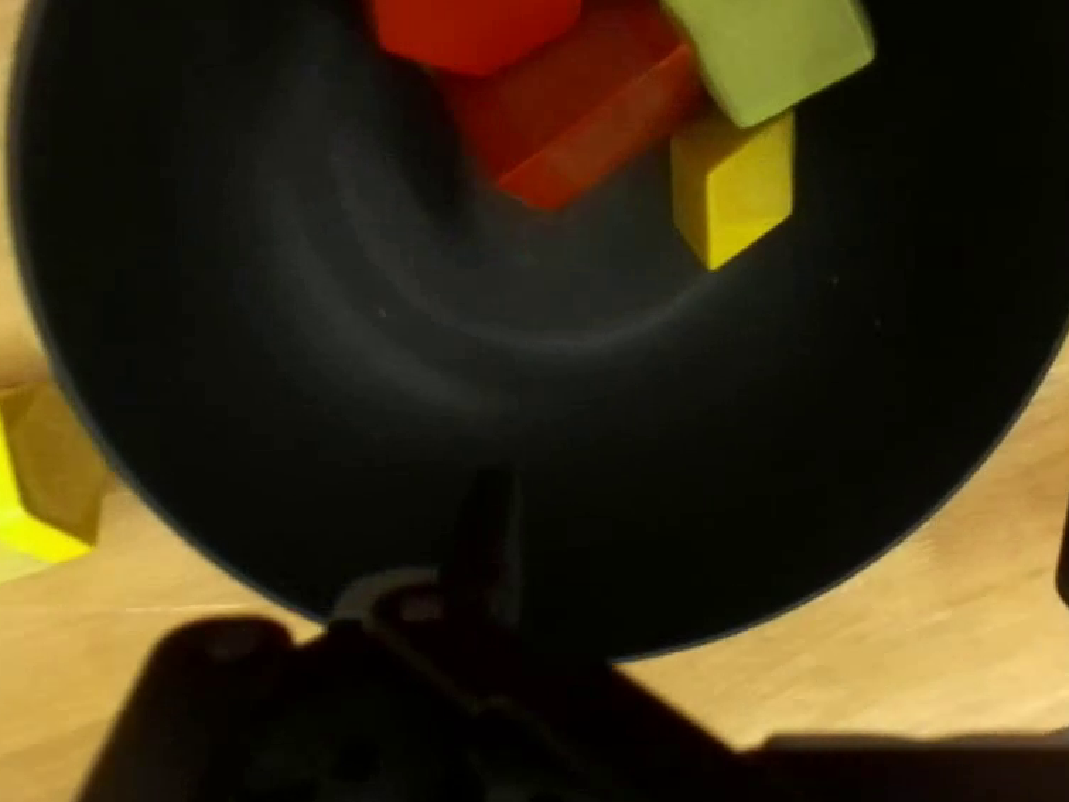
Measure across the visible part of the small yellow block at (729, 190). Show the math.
Actual size ~ 2.4 cm
Opposite edges: (671, 191), (793, 189)
Size in the image = sqrt((793 - 671)**2 + (191 - 189)**2) = 122 px
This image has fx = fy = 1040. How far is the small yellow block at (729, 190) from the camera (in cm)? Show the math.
Depth = focal length * actual size / size in the image = 1040 * 2.4 / 122 = 20.5 cm
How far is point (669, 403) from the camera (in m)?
0.225
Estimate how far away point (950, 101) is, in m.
0.184
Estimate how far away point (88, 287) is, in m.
0.163
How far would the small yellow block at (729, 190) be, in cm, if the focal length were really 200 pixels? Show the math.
Depth = focal length * actual size / size in the image = 200 * 2.4 / 122 = 3.9 cm
